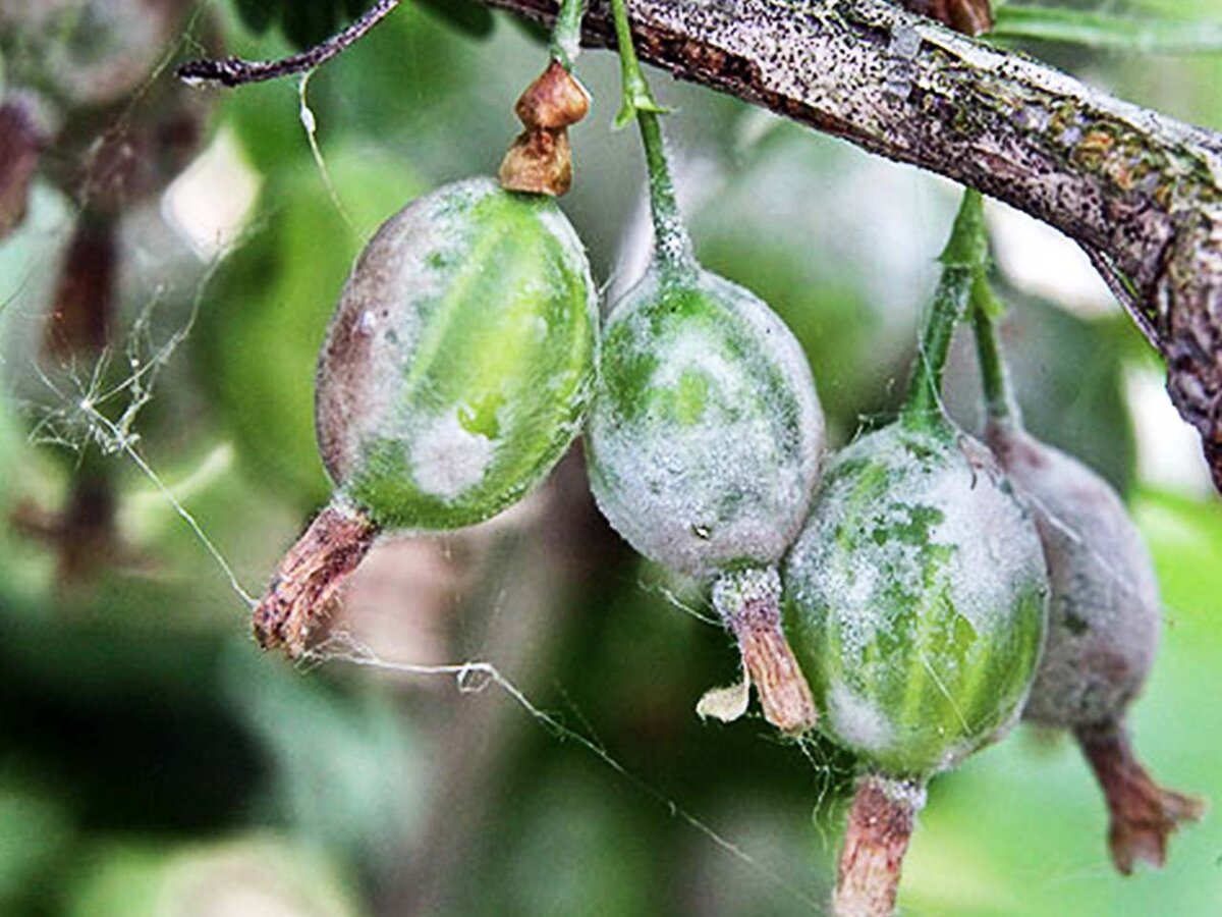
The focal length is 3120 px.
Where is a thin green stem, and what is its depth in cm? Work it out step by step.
Position in the image: (947, 313)
Edge pixels: (918, 428), (979, 194)
Size in the image = sqrt((979 - 918)**2 + (428 - 194)**2) = 242 px
True size ~ 1.3 cm
Depth = focal length * true size / size in the image = 3120 * 1.3 / 242 = 16.8 cm
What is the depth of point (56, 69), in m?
0.191
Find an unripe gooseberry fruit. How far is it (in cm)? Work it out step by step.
Position in the image: (442, 380)
Edge pixels: (292, 652), (545, 201)
Size in the image = sqrt((545 - 292)**2 + (652 - 201)**2) = 517 px
True size ~ 2.4 cm
Depth = focal length * true size / size in the image = 3120 * 2.4 / 517 = 14.5 cm
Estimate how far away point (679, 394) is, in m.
0.150
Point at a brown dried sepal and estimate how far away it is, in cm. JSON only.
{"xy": [766, 649], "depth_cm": 15.2}
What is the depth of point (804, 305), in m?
0.203
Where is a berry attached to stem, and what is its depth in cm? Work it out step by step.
Position in the image: (1086, 615)
Edge pixels: (983, 282), (1159, 864)
Size in the image = sqrt((1159 - 983)**2 + (864 - 282)**2) = 608 px
True size ~ 3.4 cm
Depth = focal length * true size / size in the image = 3120 * 3.4 / 608 = 17.4 cm
